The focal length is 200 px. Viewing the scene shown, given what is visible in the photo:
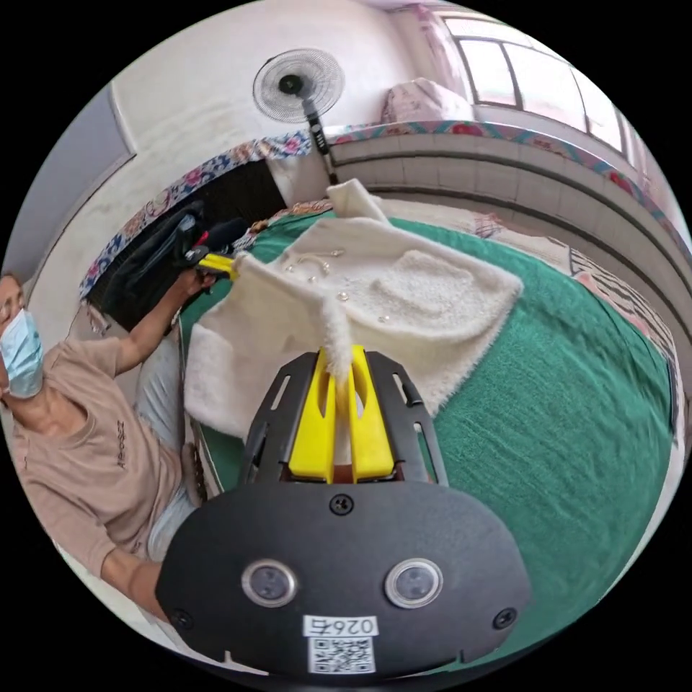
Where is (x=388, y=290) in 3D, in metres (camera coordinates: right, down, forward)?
(0.102, -0.143, 0.454)

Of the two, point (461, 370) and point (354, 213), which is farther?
point (354, 213)

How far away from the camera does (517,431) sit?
0.760ft

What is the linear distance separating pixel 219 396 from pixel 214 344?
0.148 metres

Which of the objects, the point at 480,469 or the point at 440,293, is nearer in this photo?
the point at 480,469

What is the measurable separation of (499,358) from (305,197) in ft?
6.331

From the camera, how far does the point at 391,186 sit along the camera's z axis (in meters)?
1.311

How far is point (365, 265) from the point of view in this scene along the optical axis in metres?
0.542

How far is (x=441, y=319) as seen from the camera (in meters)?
0.369

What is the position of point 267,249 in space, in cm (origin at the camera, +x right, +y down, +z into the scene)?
(-39.5, -52.5, 91.4)

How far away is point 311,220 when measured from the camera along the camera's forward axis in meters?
0.925

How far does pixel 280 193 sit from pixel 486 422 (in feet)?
6.300

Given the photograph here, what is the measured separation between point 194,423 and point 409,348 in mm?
572

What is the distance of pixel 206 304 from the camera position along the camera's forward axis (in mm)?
776

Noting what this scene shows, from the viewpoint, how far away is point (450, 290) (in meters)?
0.401

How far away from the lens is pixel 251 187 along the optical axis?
3.755 feet

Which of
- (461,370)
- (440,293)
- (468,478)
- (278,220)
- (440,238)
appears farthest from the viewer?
(278,220)

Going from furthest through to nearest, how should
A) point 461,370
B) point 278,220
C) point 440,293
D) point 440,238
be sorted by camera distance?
1. point 278,220
2. point 440,238
3. point 440,293
4. point 461,370

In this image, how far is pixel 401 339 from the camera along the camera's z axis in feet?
1.186

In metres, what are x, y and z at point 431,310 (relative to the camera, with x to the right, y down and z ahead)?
(0.178, -0.085, 0.386)

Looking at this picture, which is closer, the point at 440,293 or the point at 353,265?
the point at 440,293

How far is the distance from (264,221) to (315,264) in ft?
3.053

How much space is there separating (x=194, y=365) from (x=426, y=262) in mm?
659
